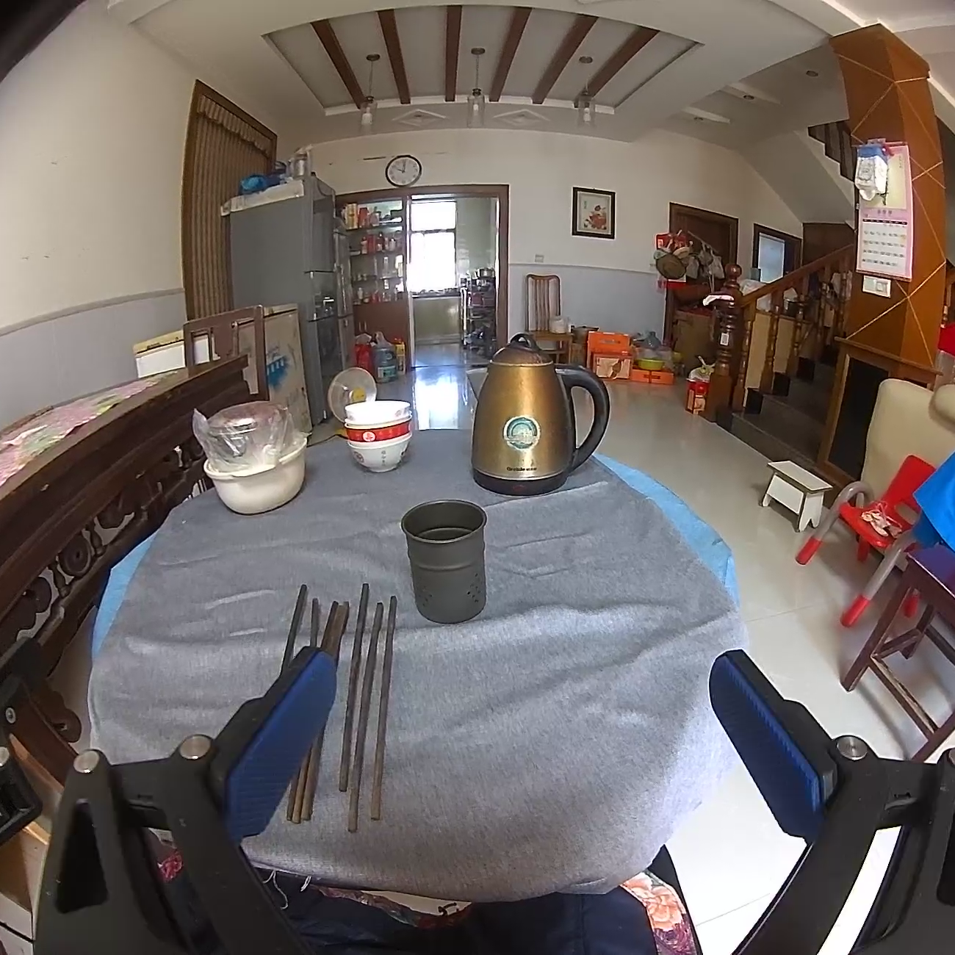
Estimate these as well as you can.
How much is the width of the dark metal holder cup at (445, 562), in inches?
Something like 2.8 in.
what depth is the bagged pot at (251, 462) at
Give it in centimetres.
58.3 cm.
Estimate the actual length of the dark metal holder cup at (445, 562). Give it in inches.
Best guess, 4.9 in.
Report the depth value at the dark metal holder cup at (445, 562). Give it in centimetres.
Estimated at 40.5 cm.
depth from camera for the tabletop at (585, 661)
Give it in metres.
Close to 0.400 m.
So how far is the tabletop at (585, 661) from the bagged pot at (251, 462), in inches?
Around 21.1 in, point to point.
